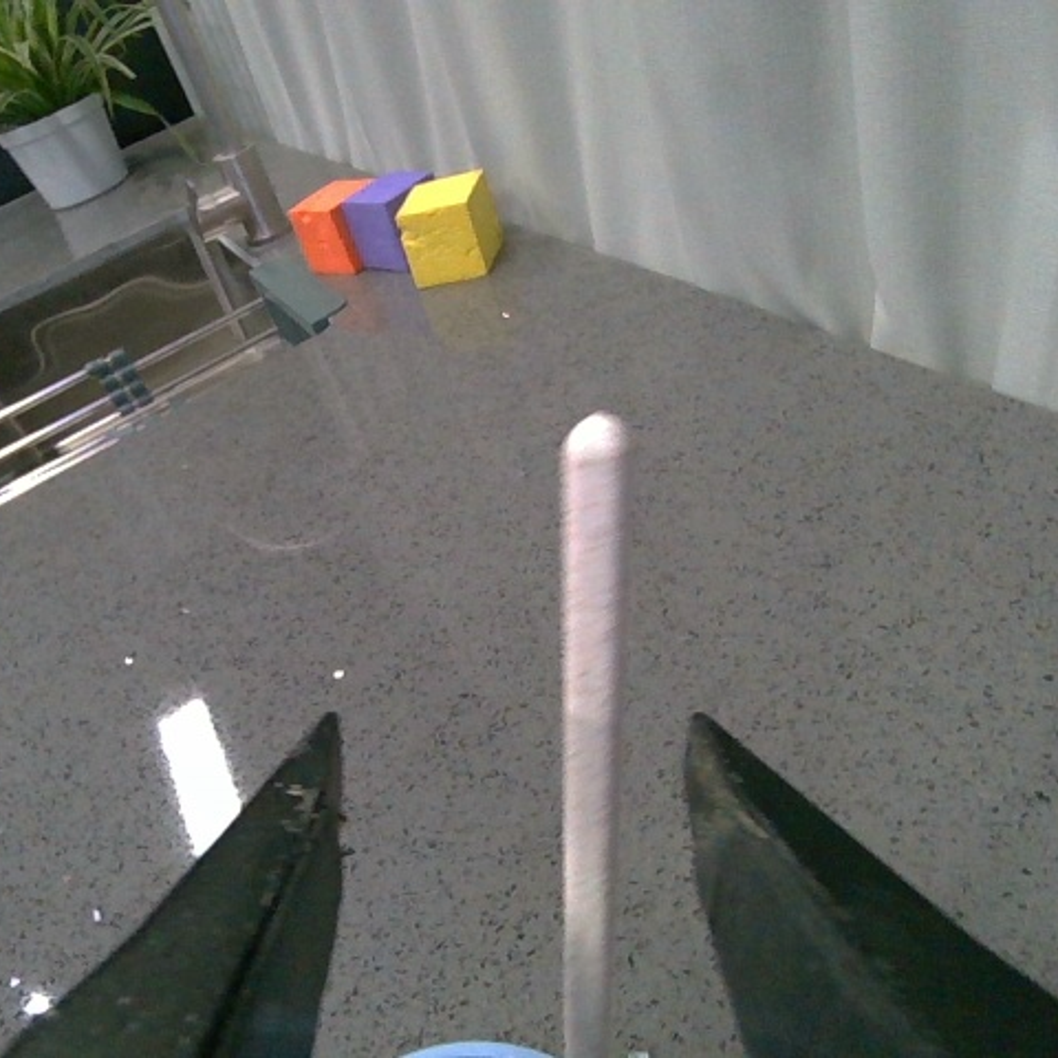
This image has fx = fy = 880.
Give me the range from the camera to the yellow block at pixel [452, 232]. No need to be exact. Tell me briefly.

The estimated depth of the yellow block at pixel [452, 232] from the camera is 64 cm.

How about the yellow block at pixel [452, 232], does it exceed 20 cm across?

No.

